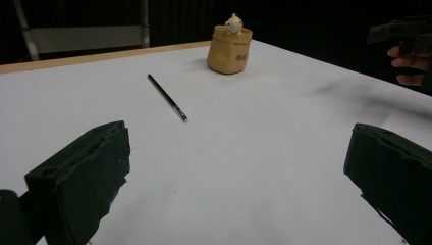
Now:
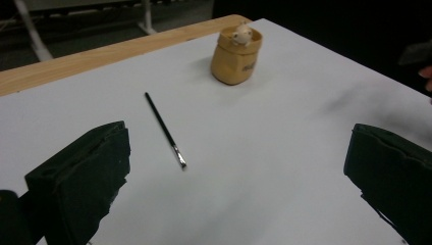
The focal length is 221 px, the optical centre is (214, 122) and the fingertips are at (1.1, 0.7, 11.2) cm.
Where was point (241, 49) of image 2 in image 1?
[234, 38]
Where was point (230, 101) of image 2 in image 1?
[226, 87]
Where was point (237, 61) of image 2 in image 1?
[231, 50]
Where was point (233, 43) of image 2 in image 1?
[227, 32]
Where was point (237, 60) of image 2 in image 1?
[231, 49]
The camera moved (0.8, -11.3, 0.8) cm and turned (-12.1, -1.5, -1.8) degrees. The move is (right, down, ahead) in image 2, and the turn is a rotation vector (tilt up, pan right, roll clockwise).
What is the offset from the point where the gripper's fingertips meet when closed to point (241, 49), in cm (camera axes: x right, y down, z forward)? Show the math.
Match in image 1: (234, 38)
Lens distortion: small
With the camera's turn undone = (234, 38) rotated by (12.1, 1.5, 1.8) degrees = (246, -21)
Parallax in y = -21 − 49 = -70 px
Pixels from centre = -21 − 122 = -143 px
Depth = (focal length × move down − pixels from centre × move ahead) / parallax = (221 × (-11.3) − (-143) × 0.8) / (-70) = (-2497.3 − (-114.4)) / (-70) = -2382.9 / (-70) = 34.0 cm
Right of the camera = (x − centre x) × depth / focal length = (241 − 214) × 34.0 / 221 = 4.2 cm
Down from the camera = (y − centre y) × depth / focal length = (49 − 122) × 34.0 / 221 = -11.2 cm
Offset = (right, down, depth) − fingertips = (4.2, -11.2, 34.0) − (1.1, 0.7, 11.2) = (3.1, -11.9, 22.8) cm
Would closing now pinch that exact spot? no
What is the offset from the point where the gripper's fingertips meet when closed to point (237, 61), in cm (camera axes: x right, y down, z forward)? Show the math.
Match in image 1: (231, 50)
Lens distortion: small
With the camera's turn undone = (231, 50) rotated by (12.1, 1.5, 1.8) degrees = (242, -6)
Parallax in y = -6 − 61 = -67 px
Pixels from centre = -6 − 122 = -128 px
Depth = (focal length × move down − pixels from centre × move ahead) / parallax = (221 × (-11.3) − (-128) × 0.8) / (-67) = (-2497.3 − (-102.4)) / (-67) = -2394.9 / (-67) = 35.7 cm
Right of the camera = (x − centre x) × depth / focal length = (237 − 214) × 35.7 / 221 = 3.7 cm
Down from the camera = (y − centre y) × depth / focal length = (61 − 122) × 35.7 / 221 = -9.9 cm
Offset = (right, down, depth) − fingertips = (3.7, -9.9, 35.7) − (1.1, 0.7, 11.2) = (2.6, -10.6, 24.5) cm
Would closing now pinch that exact spot? no
